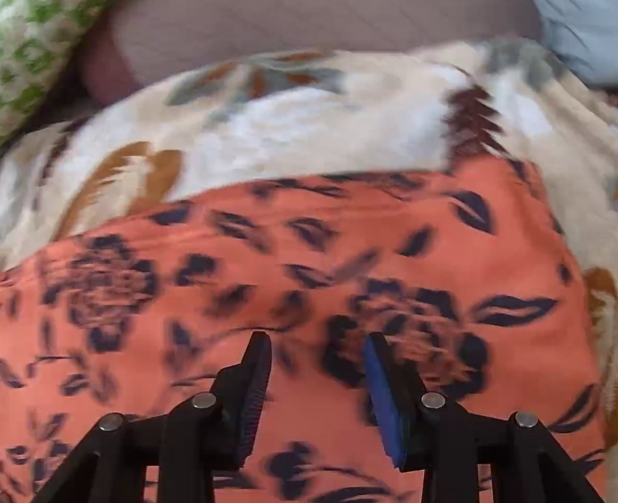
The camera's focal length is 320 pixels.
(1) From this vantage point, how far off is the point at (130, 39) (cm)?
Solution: 24.2 cm
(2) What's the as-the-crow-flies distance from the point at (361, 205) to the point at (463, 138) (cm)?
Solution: 10.5 cm
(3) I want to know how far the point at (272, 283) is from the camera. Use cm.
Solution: 15.4 cm
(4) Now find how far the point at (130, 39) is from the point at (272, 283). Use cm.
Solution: 30.8 cm
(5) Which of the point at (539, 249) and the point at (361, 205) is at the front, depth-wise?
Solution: the point at (539, 249)
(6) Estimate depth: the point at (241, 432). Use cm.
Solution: 7.1 cm
